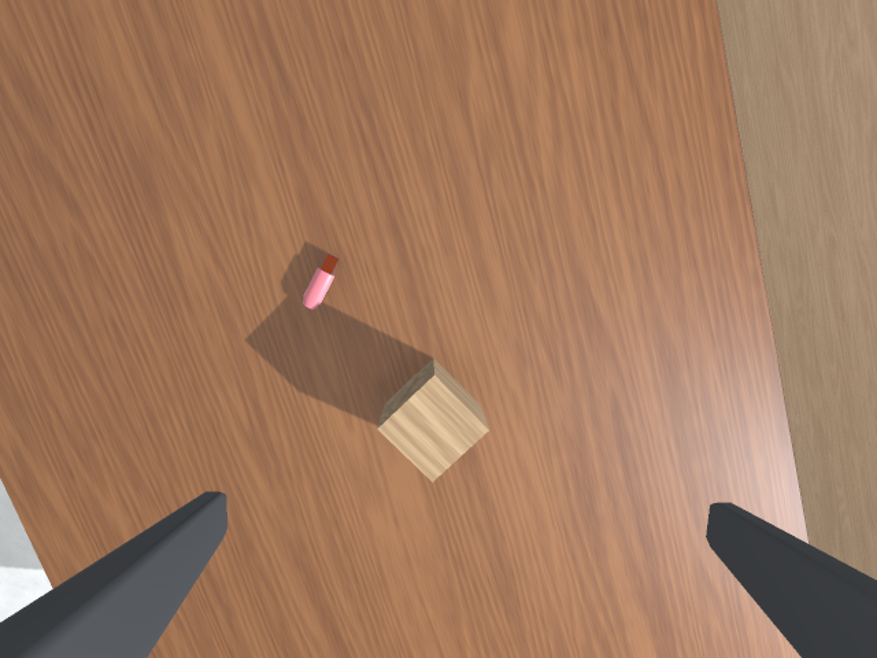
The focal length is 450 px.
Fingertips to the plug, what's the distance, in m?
0.256
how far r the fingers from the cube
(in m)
0.204
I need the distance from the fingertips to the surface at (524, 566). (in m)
0.327
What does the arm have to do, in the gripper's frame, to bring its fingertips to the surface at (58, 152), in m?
0.270 left, 0.129 up, 0.247 forward
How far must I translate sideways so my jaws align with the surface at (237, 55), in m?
0.141 left
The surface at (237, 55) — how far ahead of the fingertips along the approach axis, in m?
0.248
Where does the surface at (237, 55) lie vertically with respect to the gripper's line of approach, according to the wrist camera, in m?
0.194 up
